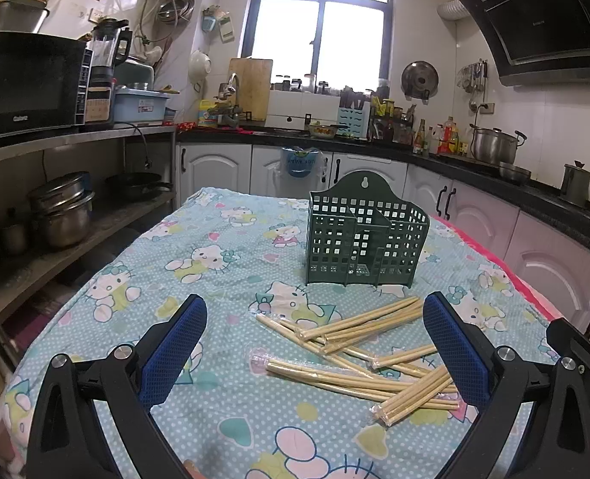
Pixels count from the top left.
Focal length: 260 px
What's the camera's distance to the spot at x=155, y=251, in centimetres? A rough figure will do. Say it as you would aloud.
Forty-two centimetres.

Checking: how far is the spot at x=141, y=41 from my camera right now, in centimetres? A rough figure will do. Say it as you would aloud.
One hundred three centimetres.

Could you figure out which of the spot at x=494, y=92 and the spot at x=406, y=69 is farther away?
The spot at x=406, y=69.

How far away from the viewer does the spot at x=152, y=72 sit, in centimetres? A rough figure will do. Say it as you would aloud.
One hundred five centimetres.

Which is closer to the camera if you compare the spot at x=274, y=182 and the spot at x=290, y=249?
The spot at x=290, y=249.

